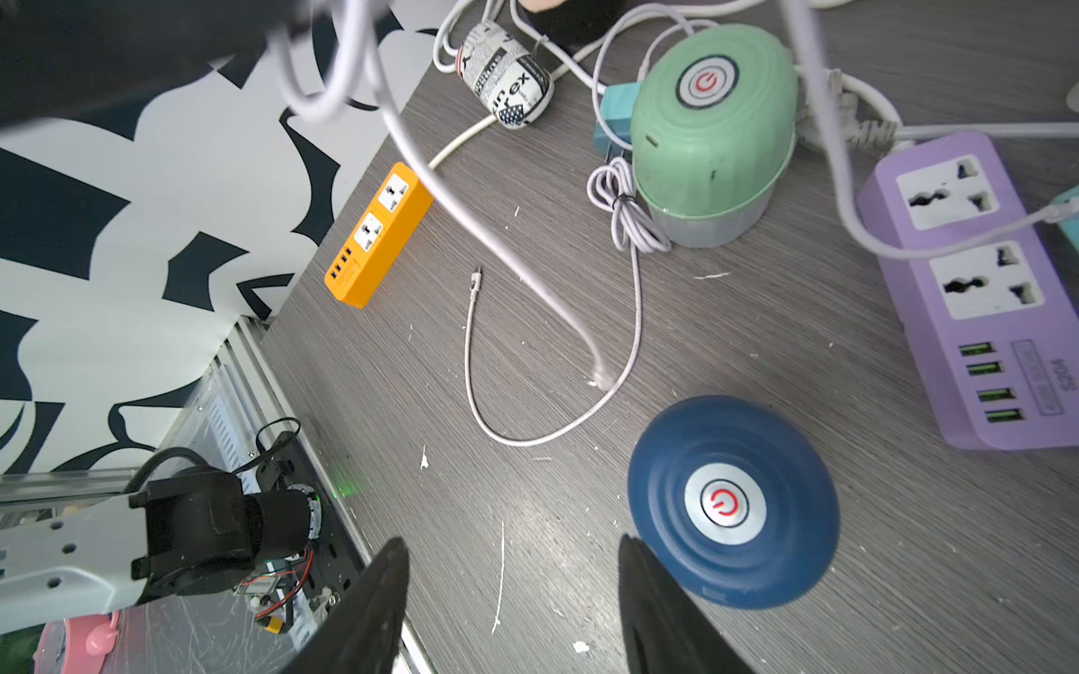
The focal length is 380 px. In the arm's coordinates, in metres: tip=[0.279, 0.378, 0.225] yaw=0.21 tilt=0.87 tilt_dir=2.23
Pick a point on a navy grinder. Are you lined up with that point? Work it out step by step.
Navy grinder: pixel (733, 502)
Going straight down, the gripper lands at: (655, 496)
Error right in the picture ≈ 0.049 m
Error up in the picture ≈ 0.007 m
Picture right, in the arm's axes = (cos(yaw), sin(yaw)) = (cos(0.21), sin(0.21)) = (0.978, 0.208)
Picture up, in the arm's axes = (-sin(yaw), cos(yaw)) = (-0.208, 0.978)
Move = error right × picture right + error up × picture up = 0.049 × (0.978, 0.208) + 0.007 × (-0.208, 0.978) = (0.046, 0.017) m
New position = tip + move = (0.279, 0.378) + (0.046, 0.017) = (0.325, 0.395) m
Length of the move = √(0.046² + 0.017²) = 0.049 m
Lined up (within 0.02 m)? 0.049 ≥ 0.02, so no
